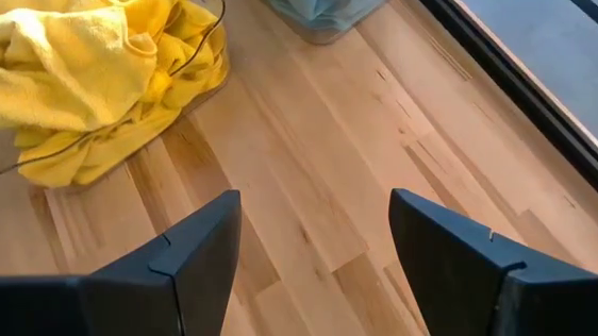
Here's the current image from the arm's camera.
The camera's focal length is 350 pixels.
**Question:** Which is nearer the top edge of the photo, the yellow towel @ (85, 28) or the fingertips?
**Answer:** The yellow towel @ (85, 28) is closer to the top edge than the fingertips.

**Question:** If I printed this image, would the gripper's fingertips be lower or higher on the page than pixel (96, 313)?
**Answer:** In the image, the gripper's fingertips appear higher than pixel (96, 313).

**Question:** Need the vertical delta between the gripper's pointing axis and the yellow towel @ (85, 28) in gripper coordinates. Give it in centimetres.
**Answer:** The yellow towel is 4.7 cm up.

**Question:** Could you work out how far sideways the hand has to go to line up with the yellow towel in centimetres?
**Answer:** 17.0 cm to the left or so.

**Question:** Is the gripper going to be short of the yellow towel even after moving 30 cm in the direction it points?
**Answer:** no

